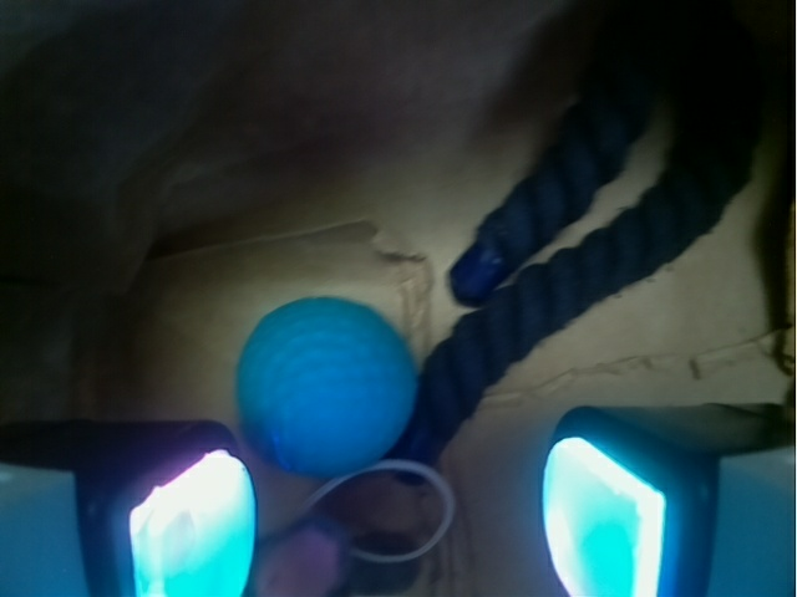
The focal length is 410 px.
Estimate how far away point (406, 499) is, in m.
0.110
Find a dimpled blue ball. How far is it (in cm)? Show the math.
Location: (328, 379)
Edges: (327, 297), (327, 476)
Size in the image = 476 - 297 = 179 px
Physical size ≈ 3.7 cm
Distance = focal length · physical size / size in the image = 410 · 3.7 / 179 = 8.5 cm
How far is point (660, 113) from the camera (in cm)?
10.5
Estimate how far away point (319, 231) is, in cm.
11.2
